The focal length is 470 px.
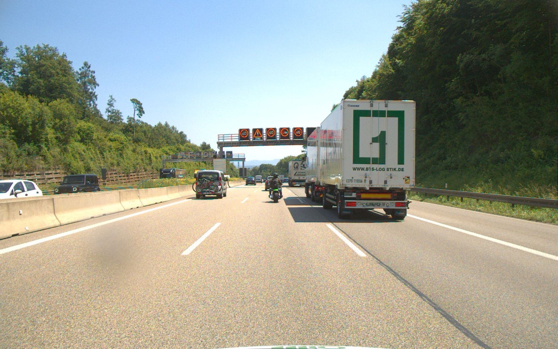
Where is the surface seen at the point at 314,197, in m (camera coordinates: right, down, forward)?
(1.80, 1.43, 27.88)

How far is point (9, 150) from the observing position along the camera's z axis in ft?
175

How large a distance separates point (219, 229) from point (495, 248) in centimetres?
696

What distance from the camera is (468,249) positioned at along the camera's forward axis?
9.67 m

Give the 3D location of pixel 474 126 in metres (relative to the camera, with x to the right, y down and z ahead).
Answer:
(17.18, -3.85, 42.16)

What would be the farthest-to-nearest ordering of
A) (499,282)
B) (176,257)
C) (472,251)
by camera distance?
1. (472,251)
2. (176,257)
3. (499,282)

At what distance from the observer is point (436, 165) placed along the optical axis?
39.1m

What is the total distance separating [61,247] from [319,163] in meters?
16.2

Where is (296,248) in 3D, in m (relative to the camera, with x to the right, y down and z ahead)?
(0.25, 1.51, 9.71)

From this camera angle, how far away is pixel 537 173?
23836mm

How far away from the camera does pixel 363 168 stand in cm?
1562

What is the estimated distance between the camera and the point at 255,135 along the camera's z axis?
218 feet

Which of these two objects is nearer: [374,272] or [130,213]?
[374,272]

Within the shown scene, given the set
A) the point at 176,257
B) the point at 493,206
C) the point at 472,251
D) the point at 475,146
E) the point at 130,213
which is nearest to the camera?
the point at 176,257

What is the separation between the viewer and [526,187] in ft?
75.6

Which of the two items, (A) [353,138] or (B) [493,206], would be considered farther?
(B) [493,206]

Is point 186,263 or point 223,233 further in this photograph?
point 223,233

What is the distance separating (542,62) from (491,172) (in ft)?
41.6

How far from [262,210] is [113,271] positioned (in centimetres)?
1311

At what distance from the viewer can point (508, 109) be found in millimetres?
36419

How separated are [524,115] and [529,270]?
97.7 ft

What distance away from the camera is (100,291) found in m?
6.04

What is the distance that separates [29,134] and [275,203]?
44.6 metres
